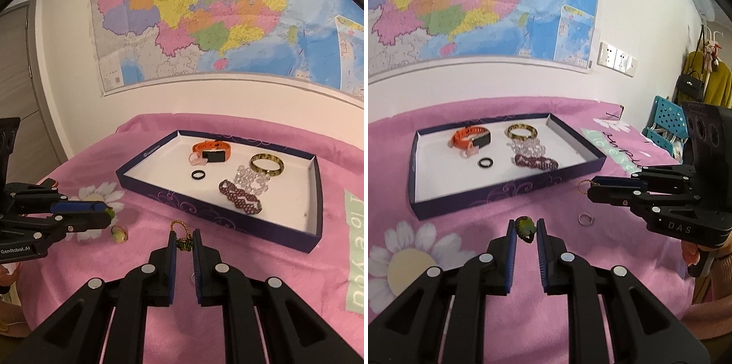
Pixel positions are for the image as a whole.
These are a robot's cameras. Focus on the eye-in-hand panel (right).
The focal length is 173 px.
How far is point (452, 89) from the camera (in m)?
0.34
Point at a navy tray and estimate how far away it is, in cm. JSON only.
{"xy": [496, 196], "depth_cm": 20.6}
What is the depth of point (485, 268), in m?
0.07
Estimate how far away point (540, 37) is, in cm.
32.8
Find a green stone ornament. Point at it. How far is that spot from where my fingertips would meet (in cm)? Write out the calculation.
Where the fingertips would meet: at (525, 225), depth ≈ 13.1 cm
Green stone ornament: at (525, 227), depth ≈ 12.4 cm
Forward = object depth - fingertip depth = 12.4 - 13.1 = -0.7 cm
Right of the fingertips ≈ 0.0 cm
Down from the fingertips ≈ 0.0 cm
Straight-line distance = √(forward² + right² + down²) = √((-0.7)² + 0.0² + 0.0²) = 0.7 cm
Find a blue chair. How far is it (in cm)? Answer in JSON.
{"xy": [663, 123], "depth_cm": 72.2}
